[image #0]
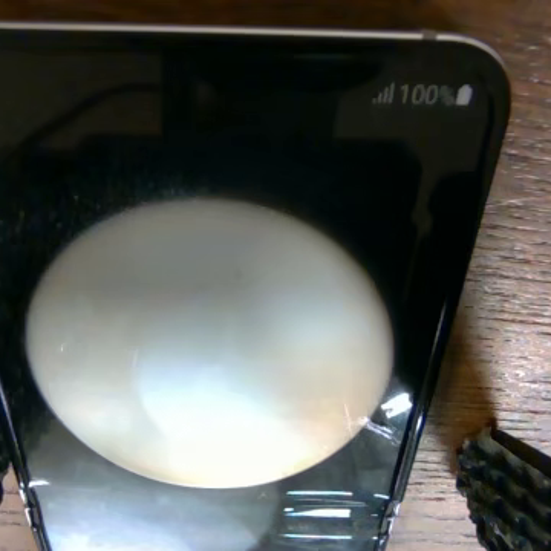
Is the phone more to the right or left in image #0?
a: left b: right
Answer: a: left
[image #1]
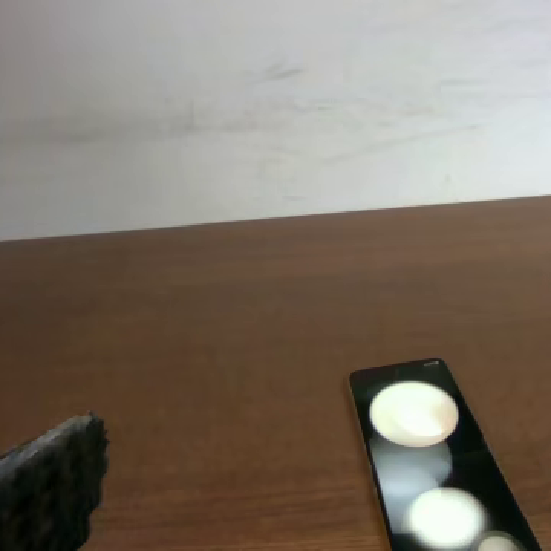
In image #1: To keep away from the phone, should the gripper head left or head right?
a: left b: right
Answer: a: left
